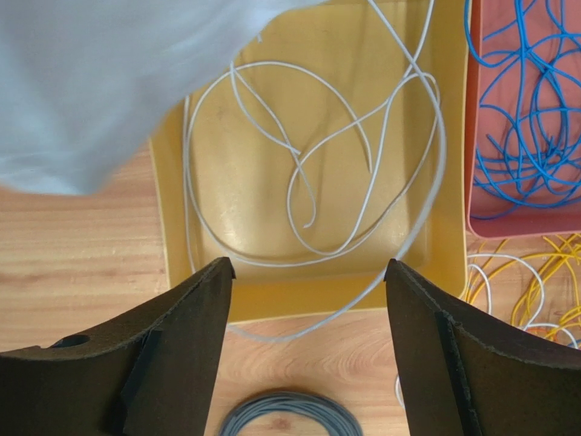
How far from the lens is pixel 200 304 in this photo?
10.7 cm

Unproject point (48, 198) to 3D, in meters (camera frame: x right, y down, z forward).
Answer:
(-0.169, -0.014, 0.282)

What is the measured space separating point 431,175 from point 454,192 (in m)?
0.043

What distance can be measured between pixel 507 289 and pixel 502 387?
280mm

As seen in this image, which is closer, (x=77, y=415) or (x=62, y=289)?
(x=77, y=415)

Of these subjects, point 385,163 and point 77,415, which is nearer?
point 77,415

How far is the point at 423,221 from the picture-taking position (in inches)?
11.26

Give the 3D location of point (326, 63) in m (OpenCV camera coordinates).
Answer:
(0.025, -0.105, 0.266)

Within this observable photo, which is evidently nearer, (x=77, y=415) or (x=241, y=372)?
(x=77, y=415)

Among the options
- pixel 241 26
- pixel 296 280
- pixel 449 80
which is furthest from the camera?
pixel 296 280

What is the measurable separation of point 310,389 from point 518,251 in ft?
0.649

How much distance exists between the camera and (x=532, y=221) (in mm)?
270

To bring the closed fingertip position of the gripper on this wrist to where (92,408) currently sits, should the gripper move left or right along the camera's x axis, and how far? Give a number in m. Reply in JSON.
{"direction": "left", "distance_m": 0.036}

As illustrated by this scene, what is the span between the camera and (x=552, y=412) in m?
0.050

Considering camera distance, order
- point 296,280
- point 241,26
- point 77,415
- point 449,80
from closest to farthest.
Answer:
1. point 77,415
2. point 449,80
3. point 241,26
4. point 296,280

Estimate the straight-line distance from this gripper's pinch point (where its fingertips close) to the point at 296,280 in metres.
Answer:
0.147

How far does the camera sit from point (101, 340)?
0.245ft

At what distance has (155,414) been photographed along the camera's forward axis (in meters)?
0.078

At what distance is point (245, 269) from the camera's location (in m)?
0.293

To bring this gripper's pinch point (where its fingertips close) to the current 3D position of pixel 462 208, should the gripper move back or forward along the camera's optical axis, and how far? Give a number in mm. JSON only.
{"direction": "forward", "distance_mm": 79}

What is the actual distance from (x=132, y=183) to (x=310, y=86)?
142 mm

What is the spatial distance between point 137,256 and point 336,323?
0.516 ft

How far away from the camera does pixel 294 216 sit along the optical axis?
0.286 meters

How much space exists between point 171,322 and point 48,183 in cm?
24.3

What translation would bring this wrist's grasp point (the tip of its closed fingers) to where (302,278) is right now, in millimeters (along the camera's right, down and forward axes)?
(3, 25, 145)

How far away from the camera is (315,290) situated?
0.275 m

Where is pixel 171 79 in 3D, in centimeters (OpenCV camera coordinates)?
(-7.9, -9.2, 26.5)
